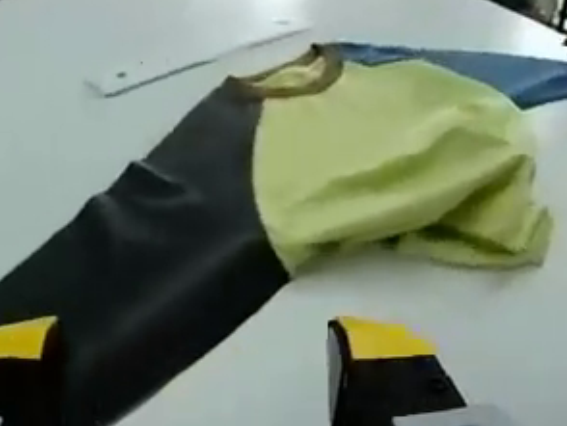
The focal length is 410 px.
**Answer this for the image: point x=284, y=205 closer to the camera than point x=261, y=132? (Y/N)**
Y

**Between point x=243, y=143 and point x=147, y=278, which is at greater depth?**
point x=243, y=143

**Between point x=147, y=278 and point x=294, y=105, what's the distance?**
20.7 cm

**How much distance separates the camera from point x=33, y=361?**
8.0 cm

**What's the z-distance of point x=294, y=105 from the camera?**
35.4 cm

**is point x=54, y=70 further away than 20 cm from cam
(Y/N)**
Y

